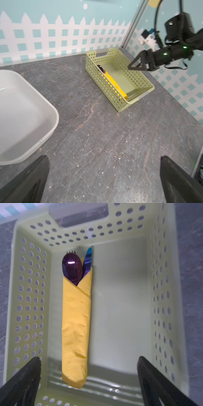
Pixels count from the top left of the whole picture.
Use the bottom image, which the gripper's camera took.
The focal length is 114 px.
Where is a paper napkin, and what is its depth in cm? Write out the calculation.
Position in the image: (76, 322)
Edges: (61, 327), (89, 328)
Size in the image = √((89 − 61)² + (328 − 327)²) = 28 px
Physical size ≈ 5.2 cm
Depth = focal length × physical size ÷ size in the image = 114 × 5.2 ÷ 28 = 21.2 cm
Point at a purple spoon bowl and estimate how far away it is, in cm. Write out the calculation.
Position in the image: (71, 269)
Edges: (62, 270), (82, 267)
Size in the image = √((82 − 62)² + (270 − 267)²) = 20 px
Physical size ≈ 3.7 cm
Depth = focal length × physical size ÷ size in the image = 114 × 3.7 ÷ 20 = 21.1 cm
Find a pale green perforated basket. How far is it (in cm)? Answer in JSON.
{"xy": [31, 301], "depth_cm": 20.0}
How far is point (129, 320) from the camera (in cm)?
18.7
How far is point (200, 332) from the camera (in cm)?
15.9
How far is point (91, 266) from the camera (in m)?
0.217
